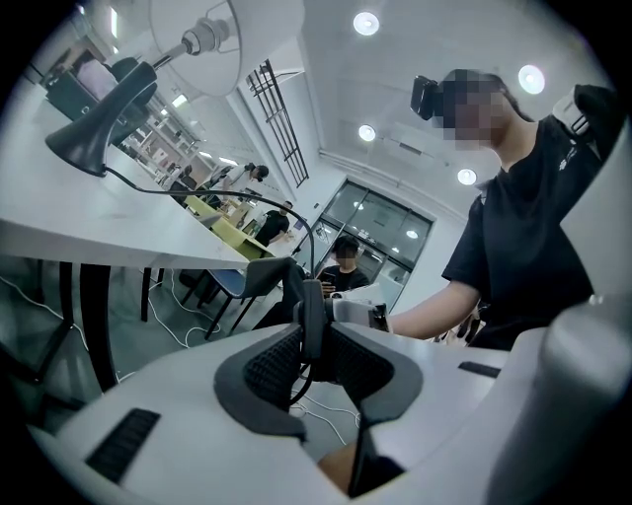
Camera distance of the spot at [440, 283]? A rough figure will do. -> Its depth is about 361 cm.
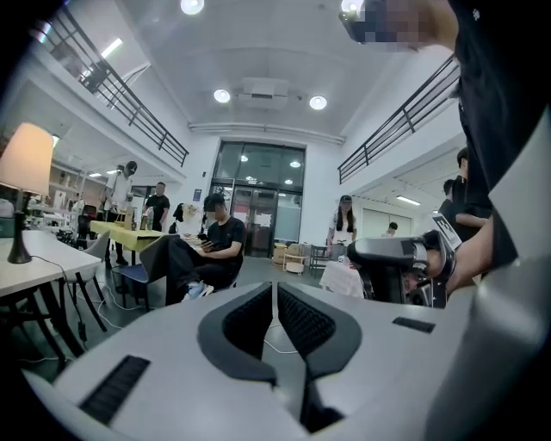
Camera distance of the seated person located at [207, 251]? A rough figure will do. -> Its depth is about 108 cm.
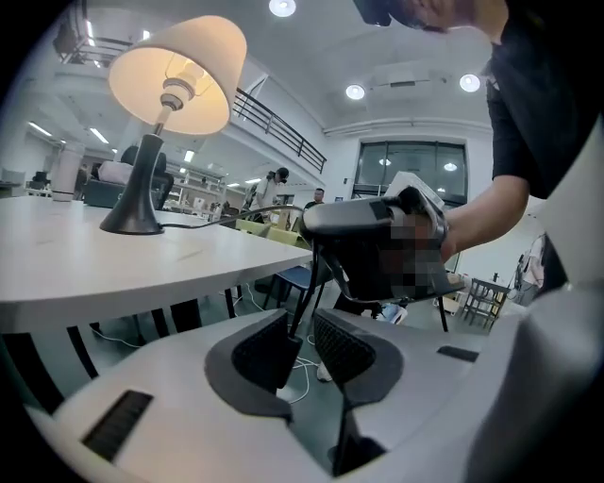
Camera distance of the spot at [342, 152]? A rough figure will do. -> Its depth is about 456 cm.
